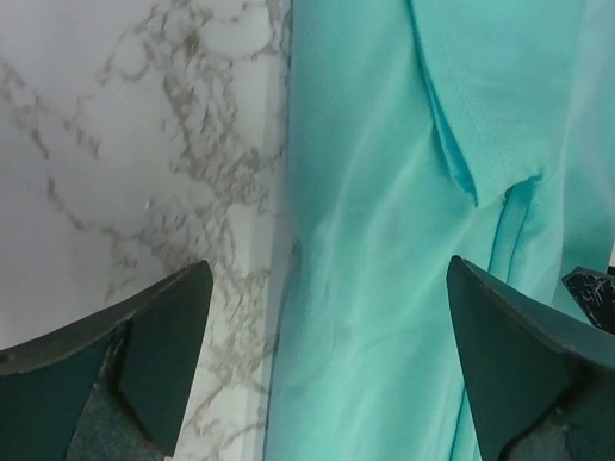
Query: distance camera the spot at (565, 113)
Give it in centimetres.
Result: 20.4 centimetres
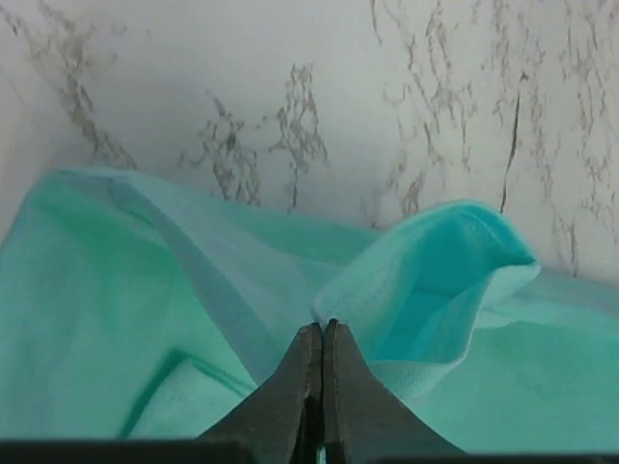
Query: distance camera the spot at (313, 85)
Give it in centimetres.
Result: 29.2 centimetres
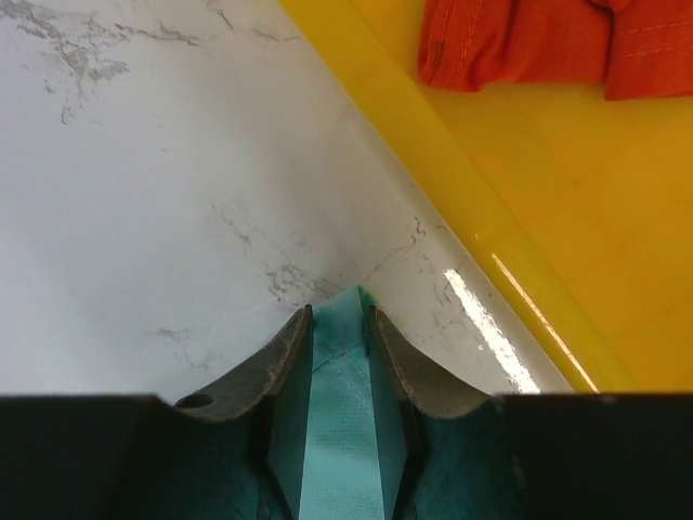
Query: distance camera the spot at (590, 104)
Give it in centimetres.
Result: 13.9 centimetres
